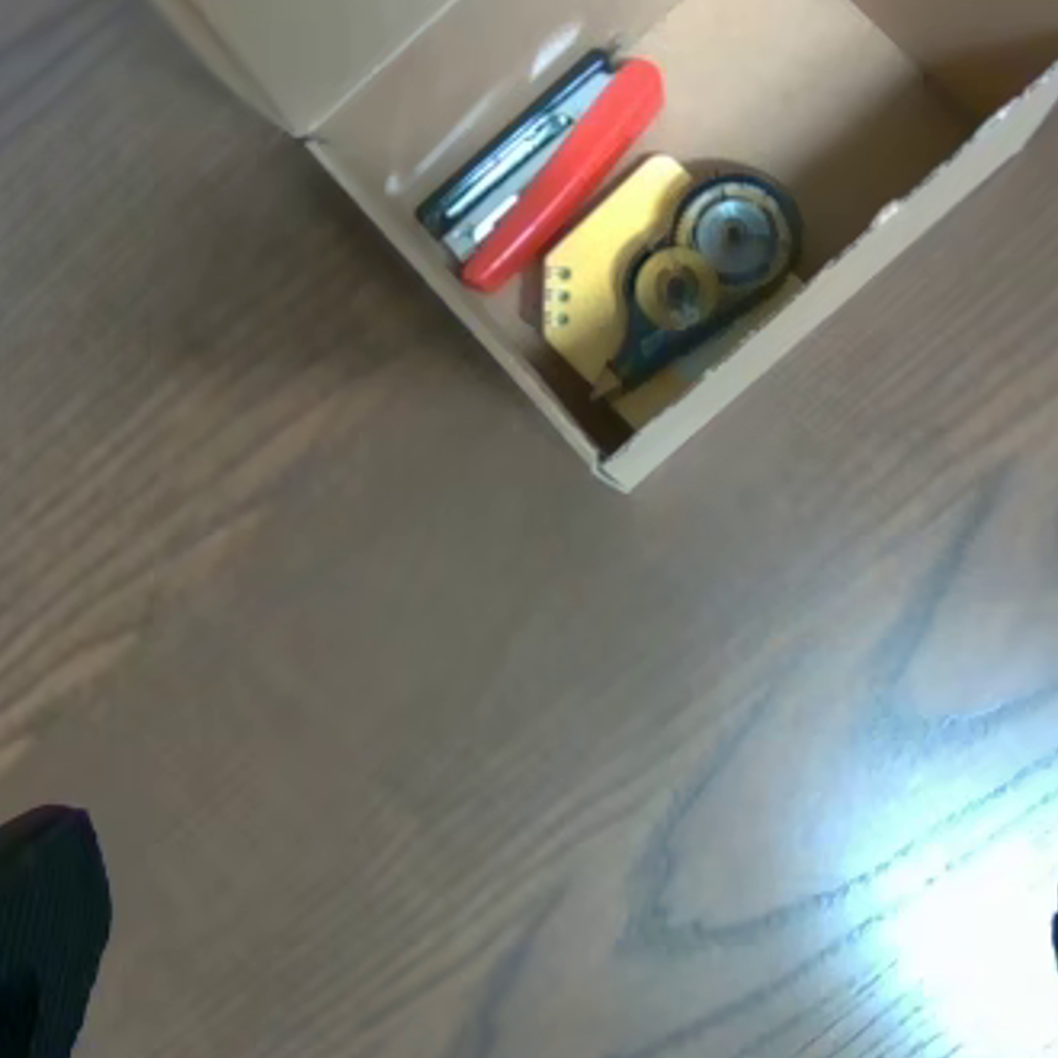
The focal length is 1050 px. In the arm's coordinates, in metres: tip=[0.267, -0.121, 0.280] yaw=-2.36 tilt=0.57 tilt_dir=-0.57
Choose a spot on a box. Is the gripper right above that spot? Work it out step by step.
Box: at (867, 46)
Where the gripper would land: (679, 670)
Offset right in the picture ≈ 0.071 m
Offset up in the picture ≈ 0.231 m
Picture right, in the arm's axes = (cos(yaw), sin(yaw)) = (cos(-2.36), sin(-2.36)) = (-0.710, -0.704)
Picture up, in the arm's axes = (-sin(yaw), cos(yaw)) = (0.704, -0.710)
Move = offset right × picture right + offset up × picture up = 0.071 × (-0.710, -0.704) + 0.231 × (0.704, -0.710) = (0.112, -0.214) m
Target = tip + move = (0.267, -0.121) + (0.112, -0.214) = (0.379, -0.335) m
Distance to move = √(0.112² + (-0.214)²) = 0.242 m
Lined up (within 0.02 m)? 0.242 ≥ 0.02, so no
